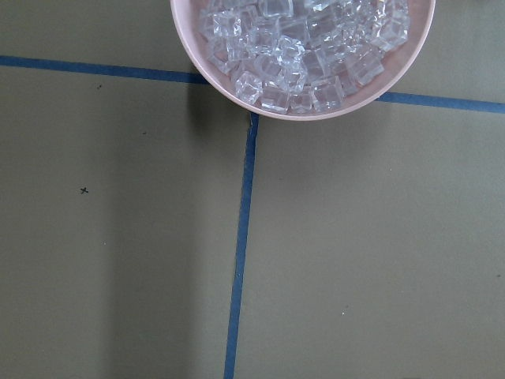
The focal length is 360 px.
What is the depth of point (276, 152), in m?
0.376
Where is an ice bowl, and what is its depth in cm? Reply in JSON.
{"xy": [304, 47], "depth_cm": 31.1}
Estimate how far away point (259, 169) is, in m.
0.376
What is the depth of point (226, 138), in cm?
37.5
